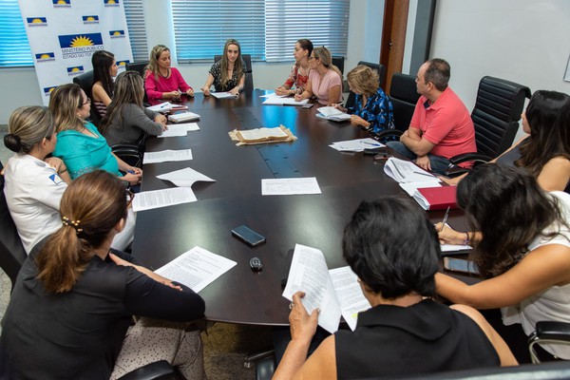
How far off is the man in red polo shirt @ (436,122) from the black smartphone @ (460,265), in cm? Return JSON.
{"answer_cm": 140.0}

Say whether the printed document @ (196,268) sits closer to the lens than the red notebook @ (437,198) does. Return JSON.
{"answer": true}

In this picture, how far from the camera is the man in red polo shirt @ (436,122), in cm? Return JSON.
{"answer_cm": 304.0}

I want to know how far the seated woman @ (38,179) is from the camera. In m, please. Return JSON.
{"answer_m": 2.114}

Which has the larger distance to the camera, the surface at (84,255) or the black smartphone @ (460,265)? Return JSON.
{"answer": "black smartphone @ (460,265)"}

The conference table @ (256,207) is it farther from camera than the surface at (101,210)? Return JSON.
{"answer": true}

